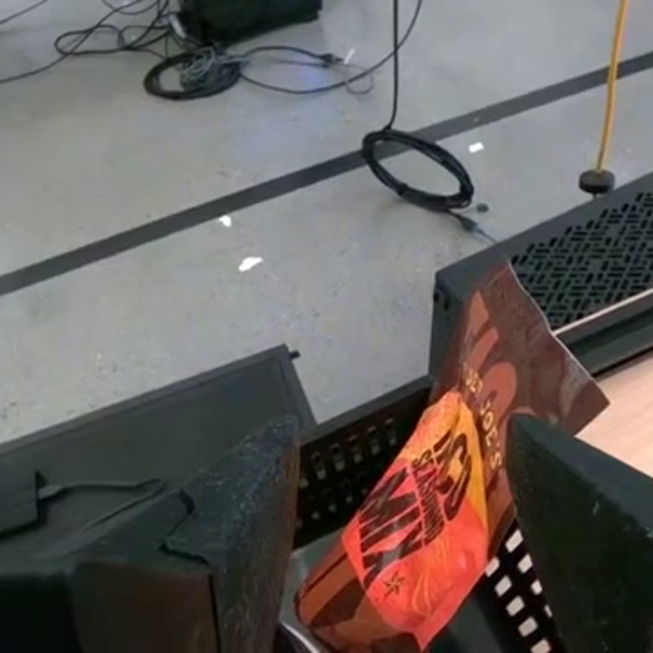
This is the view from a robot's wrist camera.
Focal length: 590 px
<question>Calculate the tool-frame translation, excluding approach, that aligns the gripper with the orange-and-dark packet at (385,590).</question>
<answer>right 0.1cm, down 6.4cm</answer>
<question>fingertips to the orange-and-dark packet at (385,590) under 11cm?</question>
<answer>yes</answer>
